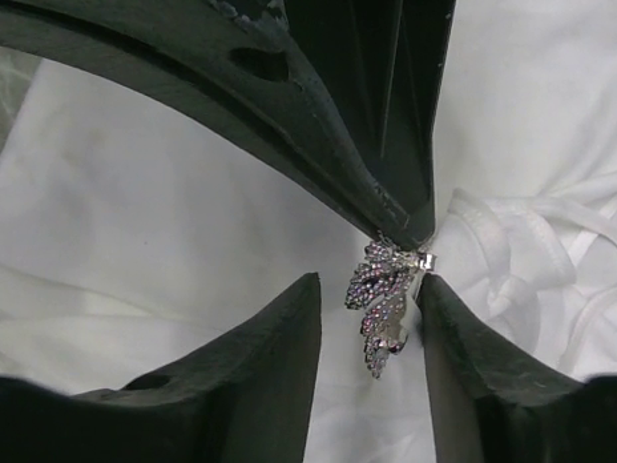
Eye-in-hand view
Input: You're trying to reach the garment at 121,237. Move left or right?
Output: Left.
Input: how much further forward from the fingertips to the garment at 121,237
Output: 4.8 centimeters.
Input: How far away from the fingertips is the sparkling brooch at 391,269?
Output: 1.7 centimeters.
